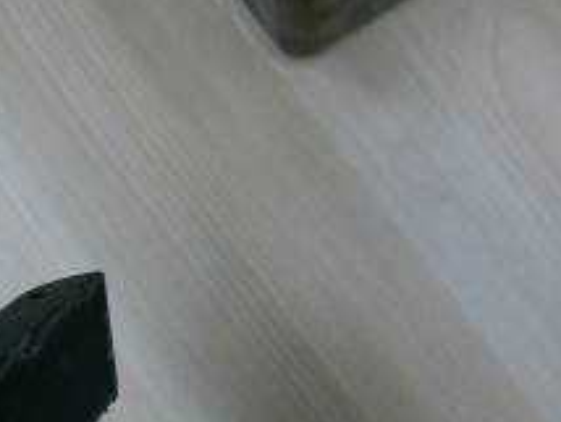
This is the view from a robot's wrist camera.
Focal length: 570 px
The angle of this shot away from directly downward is 13 degrees.
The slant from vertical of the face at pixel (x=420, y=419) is 90 degrees.
